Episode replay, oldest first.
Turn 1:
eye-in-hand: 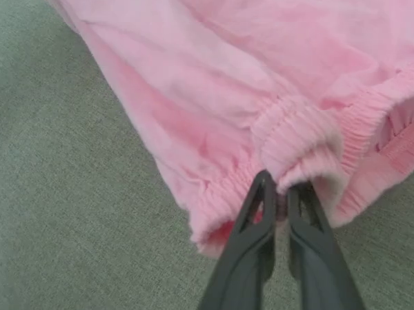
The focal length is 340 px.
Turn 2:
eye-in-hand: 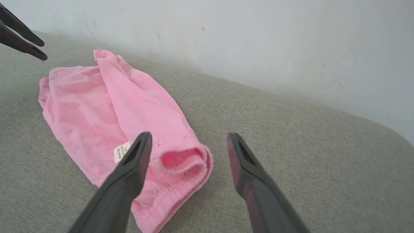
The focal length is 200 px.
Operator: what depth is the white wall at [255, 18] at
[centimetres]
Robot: 38.4
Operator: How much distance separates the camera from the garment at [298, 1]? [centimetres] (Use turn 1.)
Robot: 23.2
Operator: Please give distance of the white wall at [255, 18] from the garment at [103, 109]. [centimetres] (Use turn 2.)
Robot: 32.3
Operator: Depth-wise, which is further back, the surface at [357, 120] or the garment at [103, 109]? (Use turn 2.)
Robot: surface at [357, 120]
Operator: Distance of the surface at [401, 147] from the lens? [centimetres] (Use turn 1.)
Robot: 15.5
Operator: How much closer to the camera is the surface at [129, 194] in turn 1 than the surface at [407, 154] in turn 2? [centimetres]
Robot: 9.3
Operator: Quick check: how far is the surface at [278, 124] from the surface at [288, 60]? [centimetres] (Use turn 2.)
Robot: 18.1
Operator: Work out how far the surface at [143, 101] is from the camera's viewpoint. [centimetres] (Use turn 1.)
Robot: 16.0
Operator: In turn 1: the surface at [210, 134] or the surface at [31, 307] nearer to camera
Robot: surface at [210, 134]
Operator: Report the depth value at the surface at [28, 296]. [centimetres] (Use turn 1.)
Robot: 25.4
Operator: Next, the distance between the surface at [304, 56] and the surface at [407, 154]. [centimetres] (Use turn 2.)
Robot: 23.5
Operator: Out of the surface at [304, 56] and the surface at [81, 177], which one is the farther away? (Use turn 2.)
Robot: surface at [304, 56]
